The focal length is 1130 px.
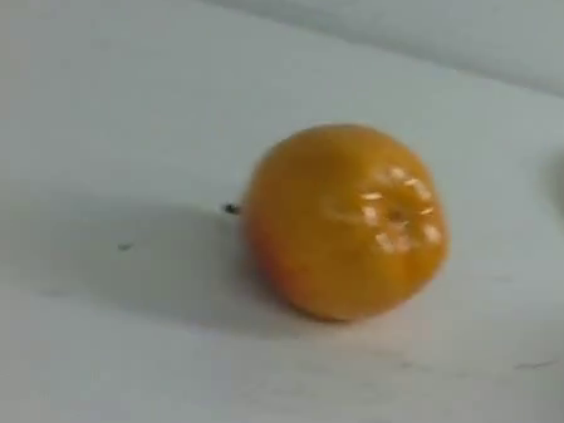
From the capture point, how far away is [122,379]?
39.4cm

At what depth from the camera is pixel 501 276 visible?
1.761 ft

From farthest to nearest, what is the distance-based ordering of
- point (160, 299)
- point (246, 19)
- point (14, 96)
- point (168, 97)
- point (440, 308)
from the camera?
point (246, 19) > point (168, 97) > point (14, 96) > point (440, 308) > point (160, 299)

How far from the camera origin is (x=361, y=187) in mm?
426

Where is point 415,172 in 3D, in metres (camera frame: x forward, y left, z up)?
(0.445, -0.052, 0.015)

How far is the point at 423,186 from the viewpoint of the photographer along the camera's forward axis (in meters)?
0.449

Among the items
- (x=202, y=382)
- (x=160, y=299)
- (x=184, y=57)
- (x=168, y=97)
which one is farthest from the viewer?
(x=184, y=57)

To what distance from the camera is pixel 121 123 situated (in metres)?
0.562

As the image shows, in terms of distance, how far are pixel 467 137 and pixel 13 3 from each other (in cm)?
27.6

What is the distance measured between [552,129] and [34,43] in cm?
33.5

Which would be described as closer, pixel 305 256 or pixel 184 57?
pixel 305 256

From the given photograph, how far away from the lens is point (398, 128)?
0.665 metres

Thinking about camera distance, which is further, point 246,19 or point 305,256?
point 246,19

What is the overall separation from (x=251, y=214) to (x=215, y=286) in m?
0.037

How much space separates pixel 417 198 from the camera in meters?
0.441

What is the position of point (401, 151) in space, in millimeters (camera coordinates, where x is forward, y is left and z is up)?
(451, -48, 24)

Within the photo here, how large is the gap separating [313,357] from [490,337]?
9.2cm

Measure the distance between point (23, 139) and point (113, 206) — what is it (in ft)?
0.198

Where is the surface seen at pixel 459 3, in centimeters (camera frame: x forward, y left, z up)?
(75.3, -11.9, 14.1)

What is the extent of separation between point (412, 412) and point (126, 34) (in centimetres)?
33.2

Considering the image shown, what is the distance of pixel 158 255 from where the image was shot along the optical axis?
18.52 inches

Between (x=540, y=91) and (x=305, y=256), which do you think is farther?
(x=540, y=91)

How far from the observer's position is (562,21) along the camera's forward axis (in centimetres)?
76.3
